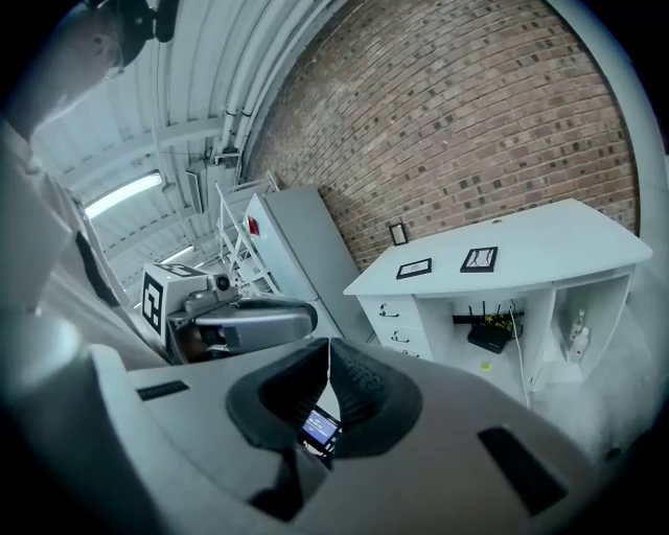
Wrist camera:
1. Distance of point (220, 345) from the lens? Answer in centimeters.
around 11.9 centimeters
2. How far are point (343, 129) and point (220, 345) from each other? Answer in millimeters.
around 1357 millimeters
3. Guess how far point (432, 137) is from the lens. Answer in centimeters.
around 65.2 centimeters
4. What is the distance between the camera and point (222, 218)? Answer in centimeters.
around 169.2 centimeters
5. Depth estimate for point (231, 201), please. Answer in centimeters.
around 140.2 centimeters
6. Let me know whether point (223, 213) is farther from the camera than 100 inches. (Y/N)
N
